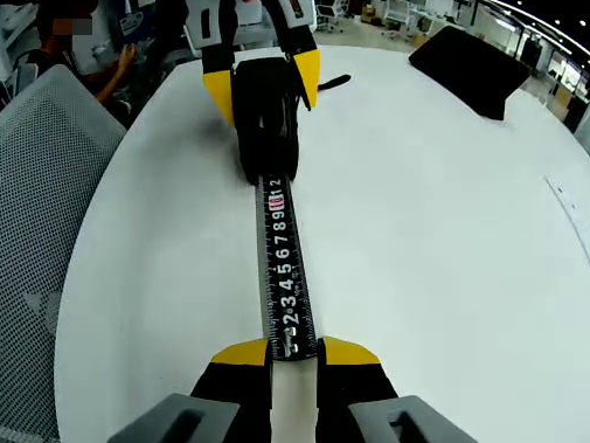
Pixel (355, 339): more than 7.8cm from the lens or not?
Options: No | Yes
Yes
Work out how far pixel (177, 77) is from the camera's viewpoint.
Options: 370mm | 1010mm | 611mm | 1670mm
370mm
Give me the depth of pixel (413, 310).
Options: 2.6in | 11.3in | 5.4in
5.4in
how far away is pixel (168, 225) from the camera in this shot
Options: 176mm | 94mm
176mm
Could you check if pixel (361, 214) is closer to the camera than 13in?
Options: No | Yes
Yes
